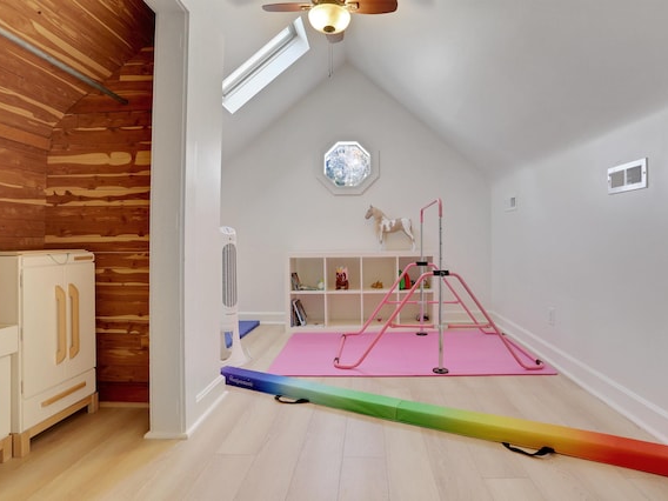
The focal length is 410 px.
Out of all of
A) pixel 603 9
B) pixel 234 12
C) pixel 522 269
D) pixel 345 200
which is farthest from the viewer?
pixel 345 200

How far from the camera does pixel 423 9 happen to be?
8.65ft

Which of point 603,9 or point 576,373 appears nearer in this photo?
point 603,9

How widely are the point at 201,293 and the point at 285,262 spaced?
2.17 metres

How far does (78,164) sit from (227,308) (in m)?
1.32

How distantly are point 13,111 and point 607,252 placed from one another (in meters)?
3.25

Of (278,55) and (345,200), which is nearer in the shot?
(278,55)

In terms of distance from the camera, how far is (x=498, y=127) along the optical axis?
3.29 metres

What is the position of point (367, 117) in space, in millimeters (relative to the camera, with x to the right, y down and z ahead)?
(386, -1525, 4624)

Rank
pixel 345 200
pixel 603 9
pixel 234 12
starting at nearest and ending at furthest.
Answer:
pixel 603 9
pixel 234 12
pixel 345 200

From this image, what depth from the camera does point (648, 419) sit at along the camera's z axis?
6.27 feet

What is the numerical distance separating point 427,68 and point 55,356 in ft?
10.4

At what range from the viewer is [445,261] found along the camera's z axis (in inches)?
181

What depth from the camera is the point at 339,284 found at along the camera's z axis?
4402 mm

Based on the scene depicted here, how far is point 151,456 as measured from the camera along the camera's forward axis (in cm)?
177

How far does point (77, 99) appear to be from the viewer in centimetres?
233

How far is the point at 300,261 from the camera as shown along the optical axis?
4.63 m

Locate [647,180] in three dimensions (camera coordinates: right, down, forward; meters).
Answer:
(1.55, -0.35, 1.96)

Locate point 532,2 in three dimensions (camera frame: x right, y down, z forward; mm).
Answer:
(969, -1209, 1955)

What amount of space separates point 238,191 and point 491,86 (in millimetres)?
2923

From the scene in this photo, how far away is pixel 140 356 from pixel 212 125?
4.54 ft

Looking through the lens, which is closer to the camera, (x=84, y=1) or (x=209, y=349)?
(x=84, y=1)

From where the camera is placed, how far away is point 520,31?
7.13 ft
